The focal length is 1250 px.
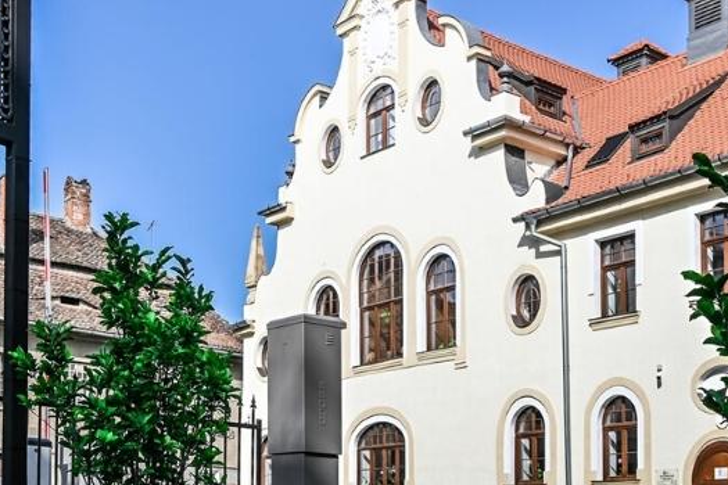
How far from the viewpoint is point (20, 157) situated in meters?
10.7

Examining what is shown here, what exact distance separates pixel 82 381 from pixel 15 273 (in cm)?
133

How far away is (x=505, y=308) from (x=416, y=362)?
316 cm

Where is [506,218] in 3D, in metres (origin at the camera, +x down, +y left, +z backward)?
(-0.57, -3.33, -29.14)

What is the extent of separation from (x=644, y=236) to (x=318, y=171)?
11452 millimetres

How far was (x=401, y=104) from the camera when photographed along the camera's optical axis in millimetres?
32249

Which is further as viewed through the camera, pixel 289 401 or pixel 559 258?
pixel 559 258

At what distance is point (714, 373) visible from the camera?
2417cm

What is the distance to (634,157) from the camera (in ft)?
91.9

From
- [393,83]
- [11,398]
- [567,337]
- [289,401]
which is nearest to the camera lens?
[11,398]

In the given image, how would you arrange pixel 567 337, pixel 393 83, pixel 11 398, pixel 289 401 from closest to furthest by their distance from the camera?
pixel 11 398, pixel 289 401, pixel 567 337, pixel 393 83

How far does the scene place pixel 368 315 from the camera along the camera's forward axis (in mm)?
32851

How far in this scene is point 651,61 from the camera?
1369 inches

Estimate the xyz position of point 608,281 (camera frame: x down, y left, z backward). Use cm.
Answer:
(86, -530, -2714)

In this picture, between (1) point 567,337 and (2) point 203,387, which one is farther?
(1) point 567,337

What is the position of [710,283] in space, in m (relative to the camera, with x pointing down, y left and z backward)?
(0.25, -2.15, -7.73)

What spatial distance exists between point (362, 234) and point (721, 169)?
11163mm

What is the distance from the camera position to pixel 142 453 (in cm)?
1116

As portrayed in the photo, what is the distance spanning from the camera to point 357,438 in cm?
3260

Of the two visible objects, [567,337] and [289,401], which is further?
[567,337]

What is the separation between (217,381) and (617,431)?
1661 centimetres

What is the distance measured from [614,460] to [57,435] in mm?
17167

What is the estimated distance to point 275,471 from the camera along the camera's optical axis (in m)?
13.7
